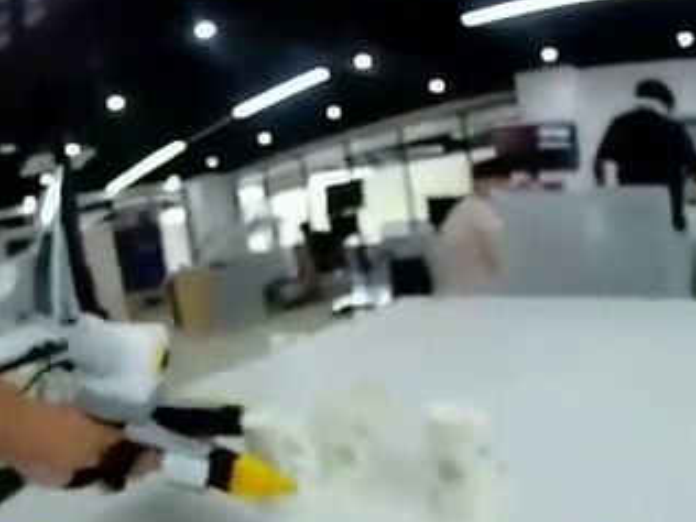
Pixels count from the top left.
- relative depth the surface at (294, 144) wrt the surface at (675, 421): 549.2 centimetres
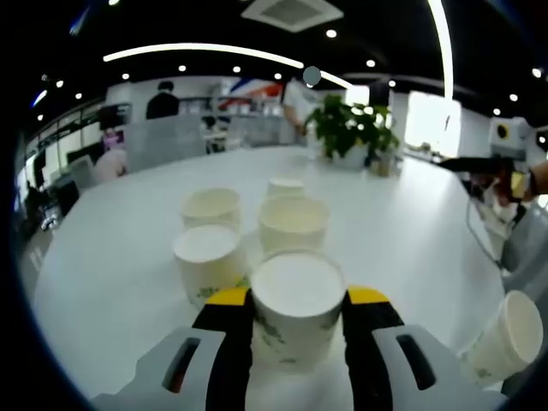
- relative depth the surface at (255, 141) wrt the potted plant at (351, 124): 193.2 centimetres
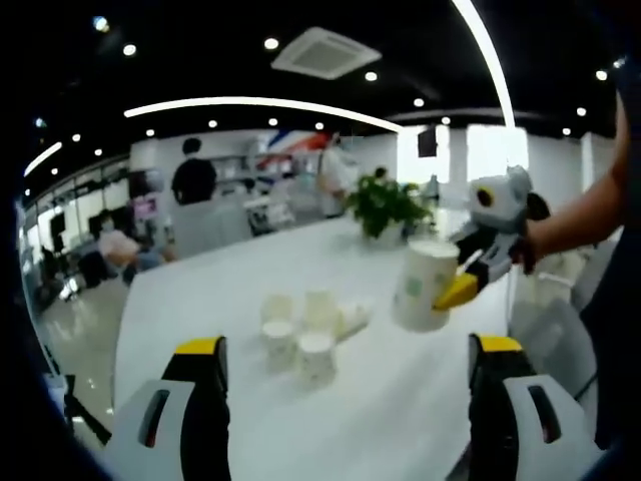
- relative depth the surface at (226, 140) wrt the long white table at (401, 401): 380.4 centimetres
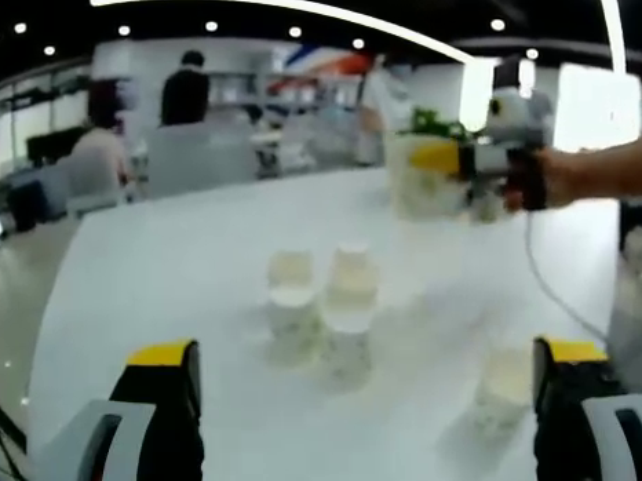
- relative depth the surface at (131, 58) wrt the surface at (239, 207): 242.5 centimetres
